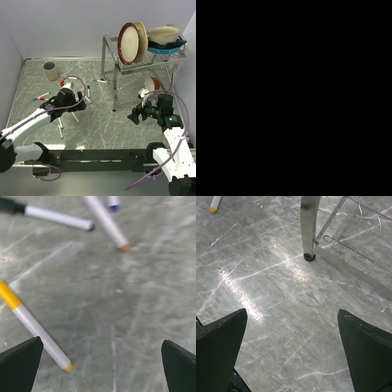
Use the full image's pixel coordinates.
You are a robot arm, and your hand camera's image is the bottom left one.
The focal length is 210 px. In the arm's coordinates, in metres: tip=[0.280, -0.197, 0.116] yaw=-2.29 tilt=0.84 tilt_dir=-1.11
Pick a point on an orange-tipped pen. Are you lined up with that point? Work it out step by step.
Orange-tipped pen: at (106, 223)
Going straight down, the gripper lands at: (69, 323)
Gap right in the image ≈ 0.040 m
Gap up in the image ≈ 0.115 m
Image right, in the arm's axes = (cos(yaw), sin(yaw)) = (cos(-2.29), sin(-2.29)) = (-0.659, -0.752)
Image up, in the arm's axes = (-sin(yaw), cos(yaw)) = (0.752, -0.659)
Move = gap right · image right + gap up · image up = 0.040 · (-0.659, -0.752) + 0.115 · (0.752, -0.659) = (0.060, -0.106) m
Goal = tip + move = (0.280, -0.197) + (0.060, -0.106) = (0.340, -0.303) m
Distance to move = √(0.060² + (-0.106)²) = 0.122 m
Lined up (within 0.02 m)? 0.122 ≥ 0.02, so no
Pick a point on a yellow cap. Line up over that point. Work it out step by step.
Yellow cap: at (7, 295)
Going straight down, the gripper lands at: (69, 323)
Gap right in the image ≈ -0.064 m
Gap up in the image ≈ 0.033 m
Image right, in the arm's axes = (cos(yaw), sin(yaw)) = (cos(-2.29), sin(-2.29)) = (-0.659, -0.752)
Image up, in the arm's axes = (-sin(yaw), cos(yaw)) = (0.752, -0.659)
Move = gap right · image right + gap up · image up = -0.064 · (-0.659, -0.752) + 0.033 · (0.752, -0.659) = (0.067, 0.026) m
Goal = tip + move = (0.280, -0.197) + (0.067, 0.026) = (0.347, -0.171) m
Distance to move = √(0.067² + 0.026²) = 0.072 m
Lined up to begin with (within 0.02 m)? 0.072 ≥ 0.02, so no
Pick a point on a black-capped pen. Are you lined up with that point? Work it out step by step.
Black-capped pen: at (5, 203)
Going straight down, the gripper lands at: (69, 323)
Gap right in the image ≈ -0.063 m
Gap up in the image ≈ 0.119 m
Image right, in the arm's axes = (cos(yaw), sin(yaw)) = (cos(-2.29), sin(-2.29)) = (-0.659, -0.752)
Image up, in the arm's axes = (-sin(yaw), cos(yaw)) = (0.752, -0.659)
Move = gap right · image right + gap up · image up = -0.063 · (-0.659, -0.752) + 0.119 · (0.752, -0.659) = (0.131, -0.031) m
Goal = tip + move = (0.280, -0.197) + (0.131, -0.031) = (0.411, -0.228) m
Distance to move = √(0.131² + (-0.031)²) = 0.135 m
Lined up (within 0.02 m)? 0.135 ≥ 0.02, so no
